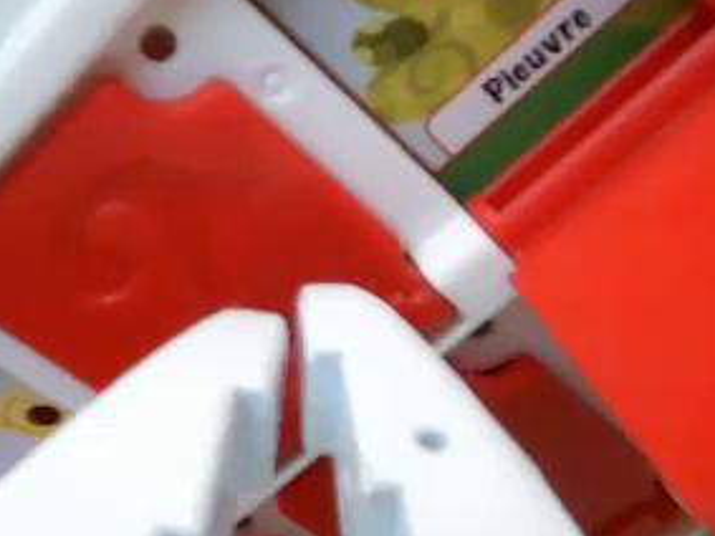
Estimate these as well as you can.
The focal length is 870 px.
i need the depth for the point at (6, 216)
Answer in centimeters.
6.2cm

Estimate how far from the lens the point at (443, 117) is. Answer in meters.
0.074m

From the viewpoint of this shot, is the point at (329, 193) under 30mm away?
No

